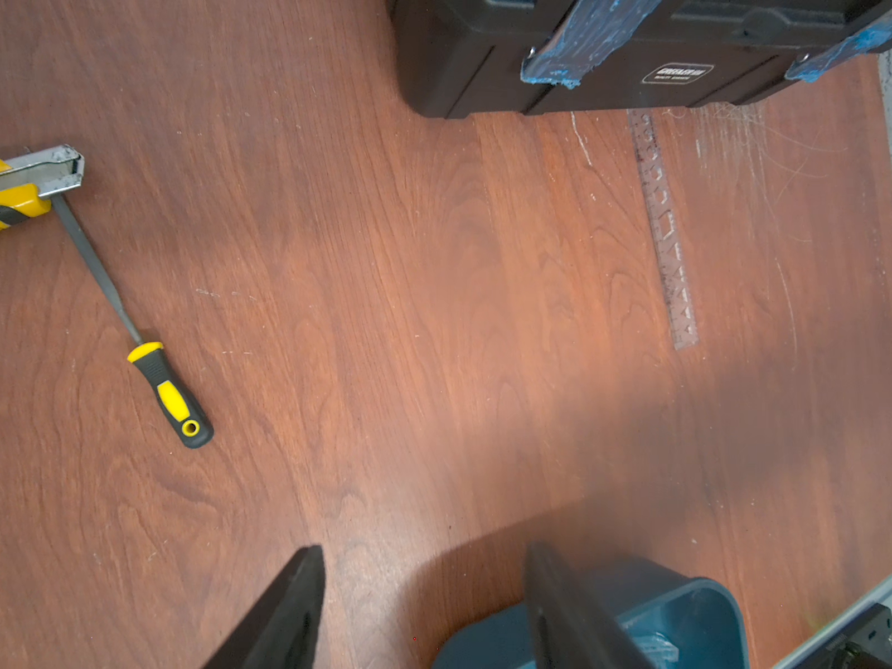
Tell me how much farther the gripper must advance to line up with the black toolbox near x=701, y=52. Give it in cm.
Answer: About 25.1 cm.
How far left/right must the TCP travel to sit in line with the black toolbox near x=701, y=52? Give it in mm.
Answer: Right 188 mm.
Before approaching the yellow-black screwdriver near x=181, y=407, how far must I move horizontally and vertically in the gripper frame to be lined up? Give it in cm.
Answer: Left 14.1 cm, down 4.0 cm.
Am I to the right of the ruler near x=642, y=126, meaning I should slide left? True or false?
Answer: False.
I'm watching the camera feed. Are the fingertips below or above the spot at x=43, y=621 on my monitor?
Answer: Above.
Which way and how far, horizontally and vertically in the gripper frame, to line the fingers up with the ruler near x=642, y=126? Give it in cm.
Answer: Right 19.6 cm, up 9.6 cm.
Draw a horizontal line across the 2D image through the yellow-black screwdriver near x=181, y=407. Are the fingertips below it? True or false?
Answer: True.
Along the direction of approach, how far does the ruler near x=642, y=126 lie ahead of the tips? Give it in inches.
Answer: About 12.9 in.
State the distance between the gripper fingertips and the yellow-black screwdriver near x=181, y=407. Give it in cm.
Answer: About 18.3 cm.
